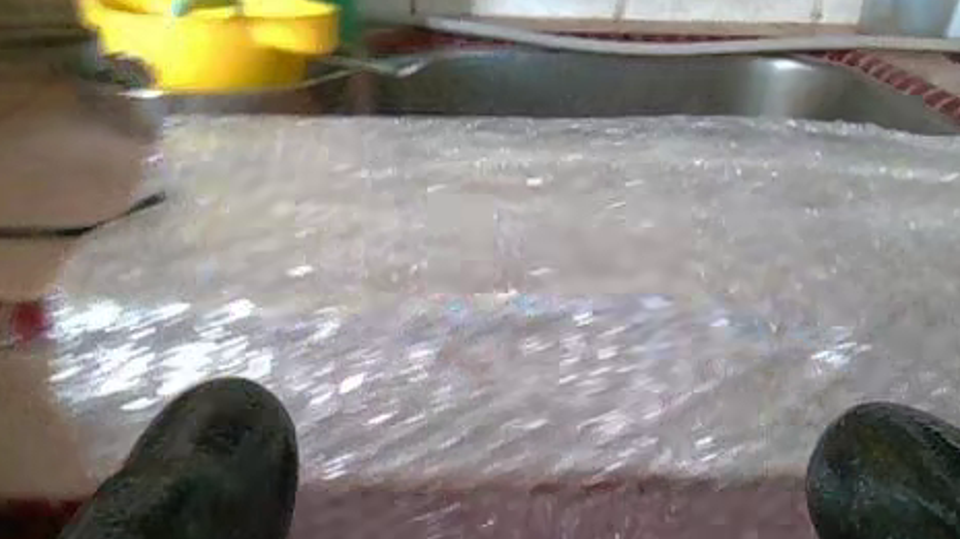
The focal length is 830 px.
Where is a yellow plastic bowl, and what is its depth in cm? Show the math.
Pixel: (215, 50)
Endpoints: (100, 38), (337, 38)
Span in pixels = 337 - 100 = 237 px
Actual span ≈ 11.7 cm
Distance from the camera = focal length × actual span / span in pixels = 830 × 11.7 / 237 = 41.0 cm
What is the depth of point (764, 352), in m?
0.276
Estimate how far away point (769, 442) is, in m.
0.282
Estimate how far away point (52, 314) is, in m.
0.255
